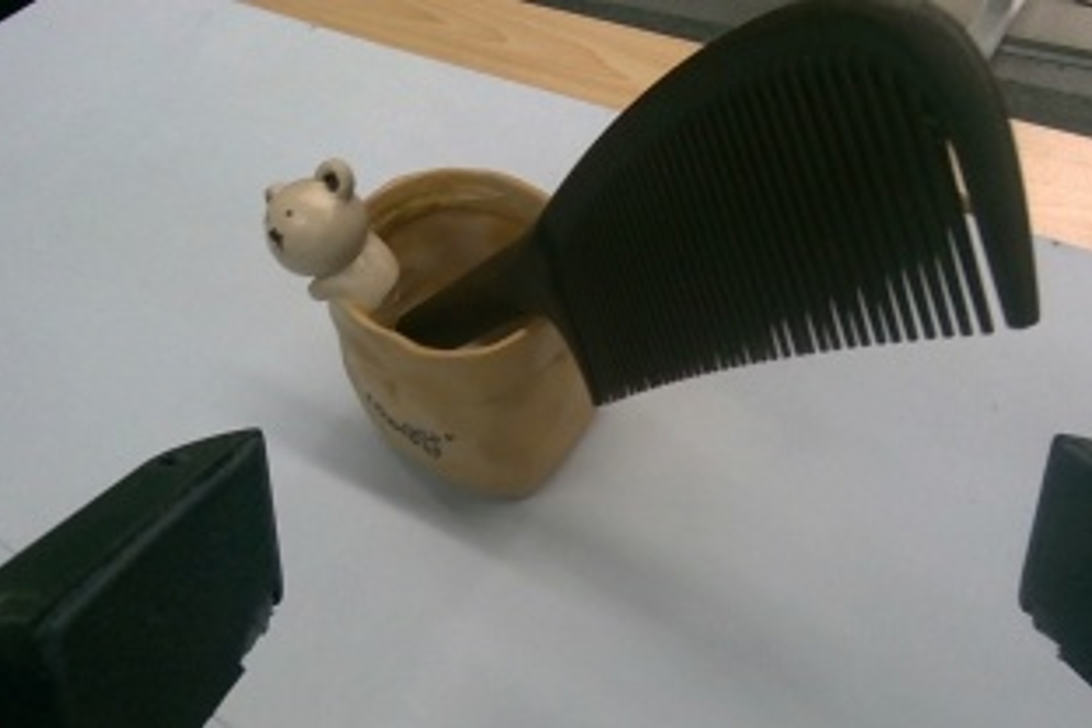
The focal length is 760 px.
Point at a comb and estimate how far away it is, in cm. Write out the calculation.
Position in the image: (754, 232)
Edges: (676, 69), (731, 365)
Size in pixels = √((731 − 676)² + (365 − 69)²) = 301 px
Actual size ≈ 5.1 cm
Depth = focal length × actual size ÷ size in pixels = 760 × 5.1 ÷ 301 = 12.9 cm
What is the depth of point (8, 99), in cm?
42.0
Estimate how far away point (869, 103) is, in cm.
10.1
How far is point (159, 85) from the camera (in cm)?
41.6
